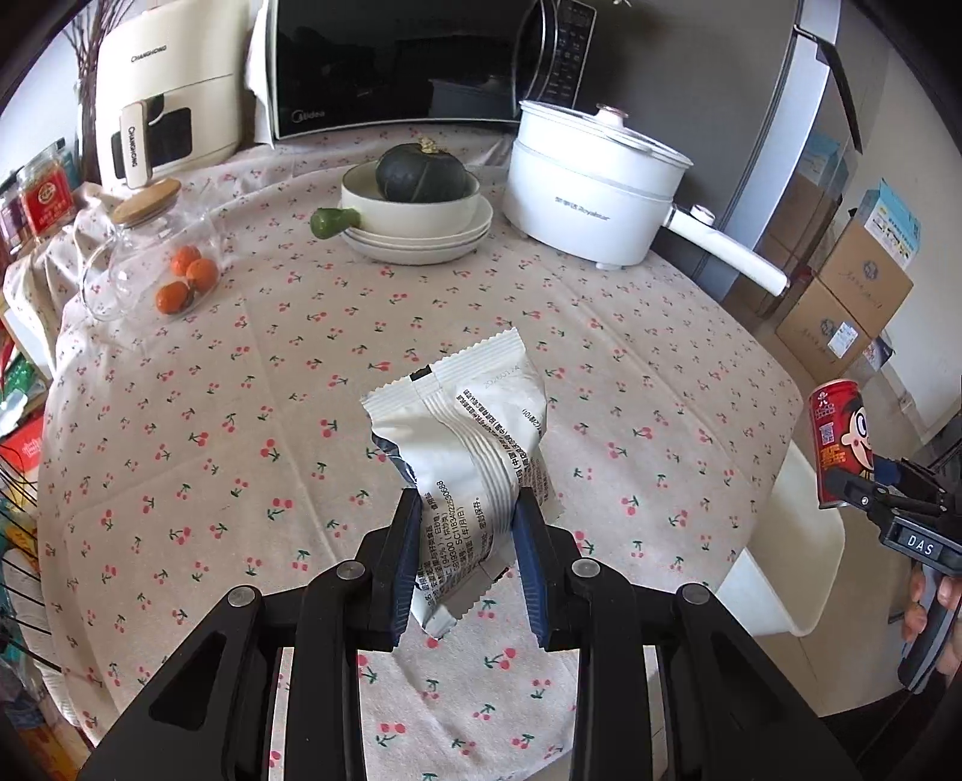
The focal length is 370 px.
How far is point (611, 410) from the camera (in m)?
0.278
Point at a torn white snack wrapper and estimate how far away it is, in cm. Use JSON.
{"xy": [462, 429], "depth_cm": 12.2}
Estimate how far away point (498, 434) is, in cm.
12.4
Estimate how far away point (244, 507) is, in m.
0.195
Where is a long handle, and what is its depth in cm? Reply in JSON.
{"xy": [679, 223], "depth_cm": 38.7}
